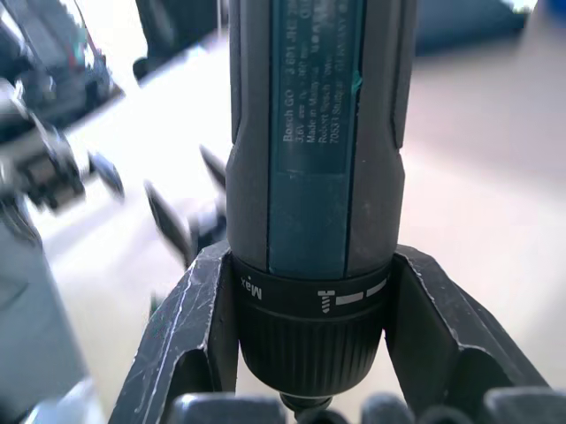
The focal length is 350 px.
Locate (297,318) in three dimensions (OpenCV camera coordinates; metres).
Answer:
(0.003, 0.023, 0.070)

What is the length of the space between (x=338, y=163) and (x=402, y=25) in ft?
0.088

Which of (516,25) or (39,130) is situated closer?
(39,130)

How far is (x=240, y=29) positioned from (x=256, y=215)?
3.4 cm

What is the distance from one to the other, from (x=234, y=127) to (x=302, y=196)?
0.78 inches

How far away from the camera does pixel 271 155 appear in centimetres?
6.3

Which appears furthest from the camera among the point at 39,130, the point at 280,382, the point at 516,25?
the point at 516,25

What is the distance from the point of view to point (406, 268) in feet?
0.242

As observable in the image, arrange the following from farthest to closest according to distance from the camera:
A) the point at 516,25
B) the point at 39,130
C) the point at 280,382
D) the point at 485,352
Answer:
the point at 516,25
the point at 39,130
the point at 280,382
the point at 485,352

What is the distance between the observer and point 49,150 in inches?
12.82

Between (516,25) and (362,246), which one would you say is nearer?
(362,246)

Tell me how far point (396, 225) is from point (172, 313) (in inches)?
1.87

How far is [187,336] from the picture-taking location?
2.31 inches

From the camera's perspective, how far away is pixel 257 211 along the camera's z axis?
6.7 cm

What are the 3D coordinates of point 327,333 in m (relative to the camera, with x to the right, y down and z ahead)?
(0.009, 0.026, 0.072)

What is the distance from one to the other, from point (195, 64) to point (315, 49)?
33.47 inches

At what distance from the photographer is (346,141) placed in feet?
0.201

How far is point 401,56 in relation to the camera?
6.2 centimetres

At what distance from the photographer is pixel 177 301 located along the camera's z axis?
0.065 meters

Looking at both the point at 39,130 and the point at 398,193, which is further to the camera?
the point at 39,130

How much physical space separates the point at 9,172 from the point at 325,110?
0.358 metres

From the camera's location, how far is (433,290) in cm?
6.6

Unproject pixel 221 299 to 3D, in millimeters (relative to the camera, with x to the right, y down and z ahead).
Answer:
(-12, 18, 68)
